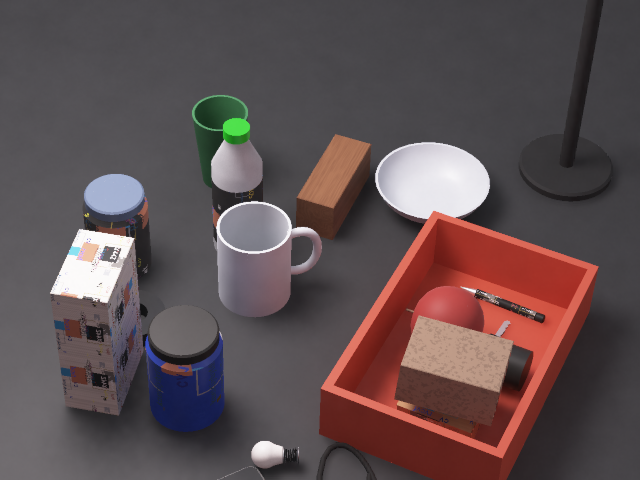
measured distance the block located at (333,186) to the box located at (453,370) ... 0.4 m.
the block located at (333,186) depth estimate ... 1.9 m.
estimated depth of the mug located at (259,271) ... 1.7 m.
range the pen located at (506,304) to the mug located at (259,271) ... 0.3 m.
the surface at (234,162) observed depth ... 1.8 m.
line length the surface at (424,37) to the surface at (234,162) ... 0.5 m.
